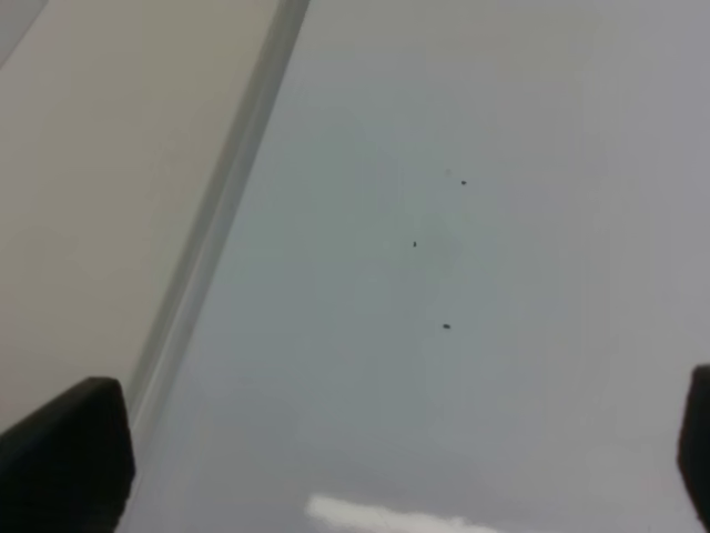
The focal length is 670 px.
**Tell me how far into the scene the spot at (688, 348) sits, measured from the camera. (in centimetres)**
roughly 39.3 centimetres

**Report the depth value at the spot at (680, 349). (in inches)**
roughly 15.4 inches

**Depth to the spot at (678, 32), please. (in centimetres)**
roughly 53.1 centimetres

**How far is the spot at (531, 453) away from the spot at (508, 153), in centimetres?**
roughly 20.8 centimetres

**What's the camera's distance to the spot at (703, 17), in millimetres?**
roughly 543 millimetres

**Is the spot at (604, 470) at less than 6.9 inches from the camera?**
nope

